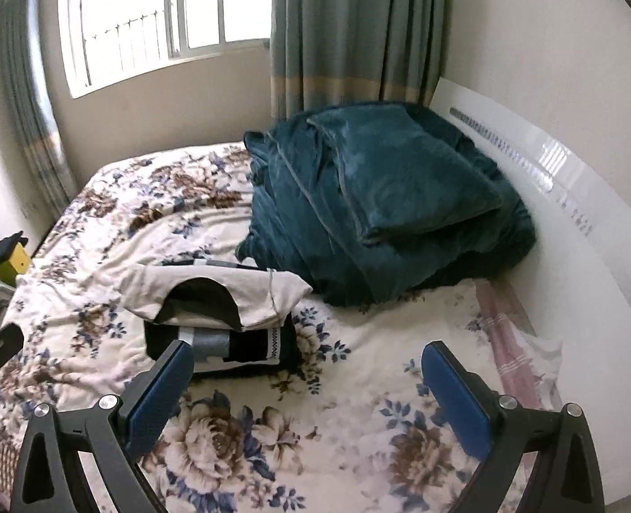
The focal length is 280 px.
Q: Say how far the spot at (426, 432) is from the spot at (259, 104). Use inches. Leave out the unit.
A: 63.6
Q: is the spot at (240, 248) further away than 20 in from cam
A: Yes
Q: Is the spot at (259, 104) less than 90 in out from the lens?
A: Yes
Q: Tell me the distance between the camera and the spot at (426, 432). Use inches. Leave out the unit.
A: 18.3
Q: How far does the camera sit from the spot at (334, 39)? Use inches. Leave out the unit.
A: 42.6
